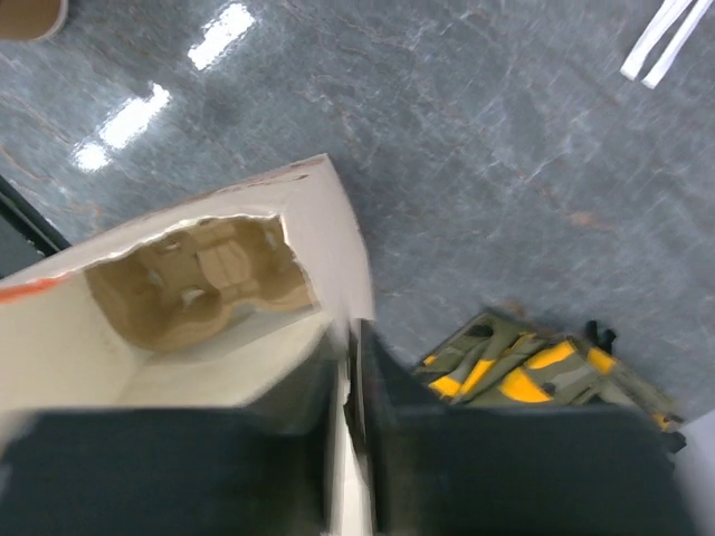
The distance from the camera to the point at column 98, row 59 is 33.5 cm.
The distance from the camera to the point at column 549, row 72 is 34.6 cm.
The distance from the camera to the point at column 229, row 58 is 33.7 cm.
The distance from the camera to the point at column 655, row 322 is 41.9 cm.
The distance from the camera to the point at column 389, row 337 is 41.6 cm.
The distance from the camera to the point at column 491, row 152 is 36.5 cm.
